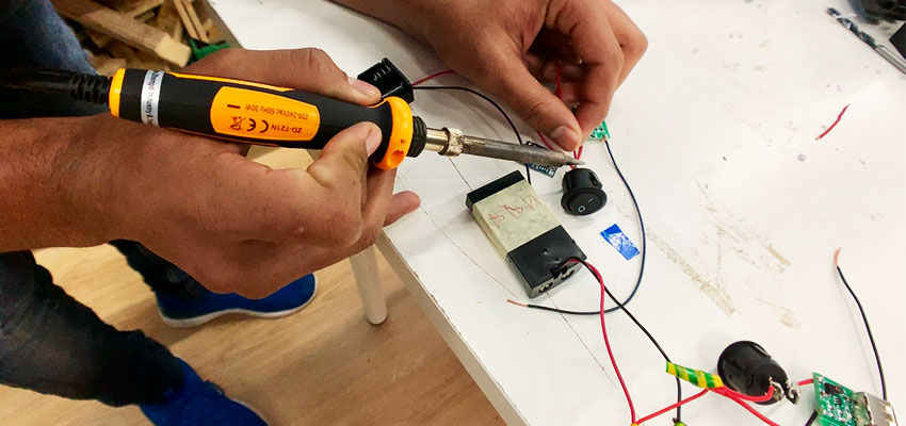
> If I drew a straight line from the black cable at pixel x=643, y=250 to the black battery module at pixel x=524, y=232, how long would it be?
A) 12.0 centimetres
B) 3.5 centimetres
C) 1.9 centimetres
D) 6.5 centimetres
D
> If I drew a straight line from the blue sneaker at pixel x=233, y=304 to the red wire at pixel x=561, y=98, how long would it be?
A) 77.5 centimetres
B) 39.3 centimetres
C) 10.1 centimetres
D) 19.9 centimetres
B
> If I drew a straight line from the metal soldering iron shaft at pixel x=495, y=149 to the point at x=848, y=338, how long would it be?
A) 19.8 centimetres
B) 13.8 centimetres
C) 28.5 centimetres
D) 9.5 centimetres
A
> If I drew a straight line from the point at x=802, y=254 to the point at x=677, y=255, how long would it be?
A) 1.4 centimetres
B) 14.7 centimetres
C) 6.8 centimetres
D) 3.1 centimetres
C
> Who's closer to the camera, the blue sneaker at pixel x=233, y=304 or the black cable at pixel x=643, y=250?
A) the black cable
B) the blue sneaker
A
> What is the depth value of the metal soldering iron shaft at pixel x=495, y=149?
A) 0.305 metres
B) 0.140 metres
A
